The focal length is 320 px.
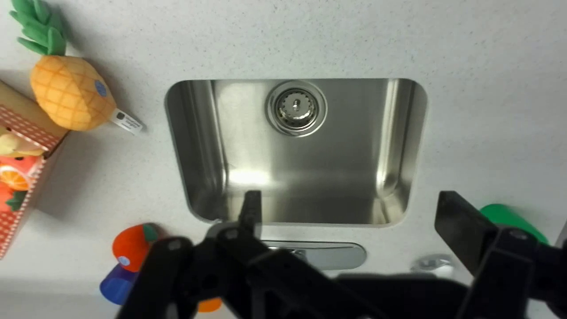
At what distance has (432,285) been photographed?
93mm

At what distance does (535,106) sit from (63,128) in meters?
0.668

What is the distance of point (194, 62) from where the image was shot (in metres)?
0.445

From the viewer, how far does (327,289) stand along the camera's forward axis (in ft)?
0.270

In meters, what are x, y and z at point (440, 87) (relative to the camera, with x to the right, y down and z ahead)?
(0.208, -0.098, 0.438)

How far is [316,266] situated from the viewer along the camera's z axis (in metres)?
0.622

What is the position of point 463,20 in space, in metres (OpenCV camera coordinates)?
(0.216, -0.170, 0.395)

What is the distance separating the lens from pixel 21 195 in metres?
0.534

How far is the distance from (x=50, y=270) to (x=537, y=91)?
3.038 feet

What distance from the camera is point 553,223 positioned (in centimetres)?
53.6

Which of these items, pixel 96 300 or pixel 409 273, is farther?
pixel 96 300

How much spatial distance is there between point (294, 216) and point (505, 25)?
0.424 metres

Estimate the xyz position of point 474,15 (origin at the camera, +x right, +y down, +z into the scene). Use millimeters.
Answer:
(228, -175, 391)

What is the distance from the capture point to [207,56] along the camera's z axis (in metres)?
0.440

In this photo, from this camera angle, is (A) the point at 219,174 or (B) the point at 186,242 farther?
(A) the point at 219,174

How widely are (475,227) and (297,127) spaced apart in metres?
0.529

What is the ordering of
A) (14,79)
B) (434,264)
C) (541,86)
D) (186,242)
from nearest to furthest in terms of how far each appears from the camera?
(186,242), (541,86), (14,79), (434,264)

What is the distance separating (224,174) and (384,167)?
32.1 centimetres

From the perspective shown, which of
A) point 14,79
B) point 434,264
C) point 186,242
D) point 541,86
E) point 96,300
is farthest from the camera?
point 96,300

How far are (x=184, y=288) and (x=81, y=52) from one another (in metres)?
0.469

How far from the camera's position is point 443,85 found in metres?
0.435

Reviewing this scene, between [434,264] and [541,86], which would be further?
[434,264]

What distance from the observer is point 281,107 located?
25.10 inches
